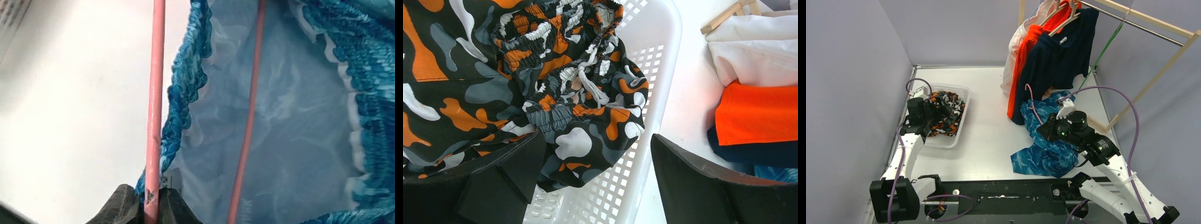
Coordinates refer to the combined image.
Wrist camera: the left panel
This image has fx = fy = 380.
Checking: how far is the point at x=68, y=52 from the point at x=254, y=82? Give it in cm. They're about 28.7 cm apart.
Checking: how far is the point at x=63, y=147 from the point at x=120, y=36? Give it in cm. They're about 14.9 cm apart.
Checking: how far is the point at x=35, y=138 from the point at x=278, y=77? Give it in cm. They're about 32.6 cm apart.
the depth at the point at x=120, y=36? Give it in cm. Depth: 44.0 cm.
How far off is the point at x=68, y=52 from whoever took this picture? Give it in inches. Approximately 18.2 in.
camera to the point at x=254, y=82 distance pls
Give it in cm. Its depth is about 26.2 cm.
